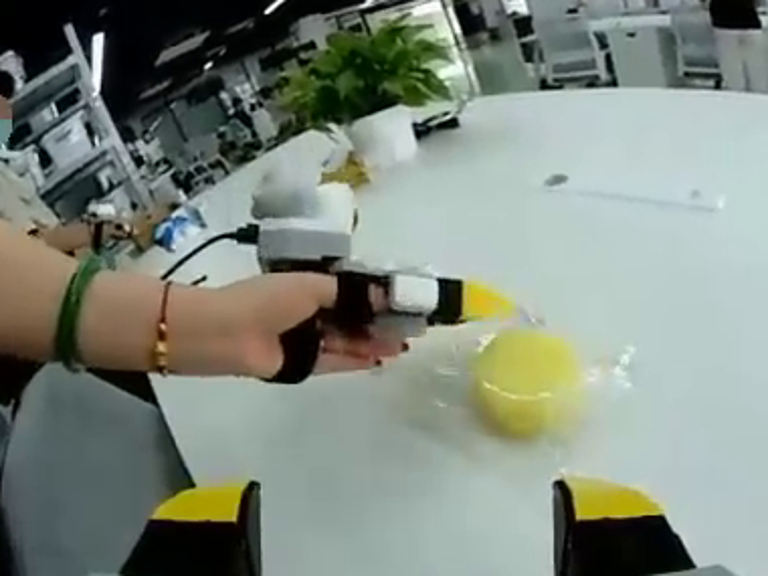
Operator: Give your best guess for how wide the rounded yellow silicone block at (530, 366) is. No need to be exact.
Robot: Approx. 8 cm
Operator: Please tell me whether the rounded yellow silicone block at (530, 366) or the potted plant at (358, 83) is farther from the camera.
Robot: The potted plant
